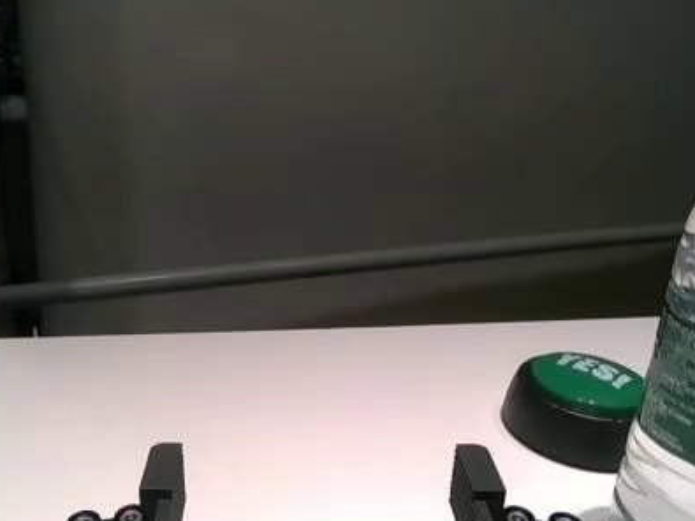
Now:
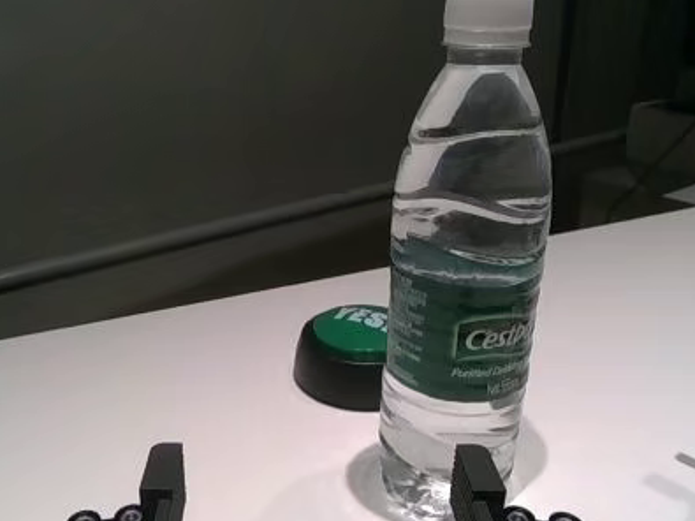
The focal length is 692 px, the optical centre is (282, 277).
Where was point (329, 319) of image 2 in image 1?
[551, 363]
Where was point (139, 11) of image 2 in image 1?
[359, 32]
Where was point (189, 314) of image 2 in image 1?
[389, 335]
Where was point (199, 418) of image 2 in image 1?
[402, 443]
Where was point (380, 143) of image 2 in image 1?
[586, 188]
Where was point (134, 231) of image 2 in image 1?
[320, 247]
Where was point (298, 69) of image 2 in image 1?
[509, 102]
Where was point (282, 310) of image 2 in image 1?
[487, 346]
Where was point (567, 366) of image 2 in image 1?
out of view
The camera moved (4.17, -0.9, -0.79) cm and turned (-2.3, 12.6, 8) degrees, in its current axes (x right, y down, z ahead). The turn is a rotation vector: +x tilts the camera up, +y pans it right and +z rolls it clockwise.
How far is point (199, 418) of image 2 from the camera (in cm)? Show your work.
In image 1: (402, 443)
Lens distortion: small
Corrected for the turn = (402, 443) rotated by (2.3, -12.6, -8) degrees = (268, 404)
Disparity in x = 268 - 199 = 69 px
Pixels from centre = 268 - 282 = -14 px
Depth = (focal length · move right - pixels from centre · move ahead) / disparity = (692 · 4.17 - (-14) · (-0.79)) / 69 = (2885.64 - 11.06) / 69 = 2874.58 / 69 = 41.7 cm
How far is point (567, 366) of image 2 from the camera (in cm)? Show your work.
In image 1: out of view, so can't triangulate
Depth by eye ≈ 44.9 cm
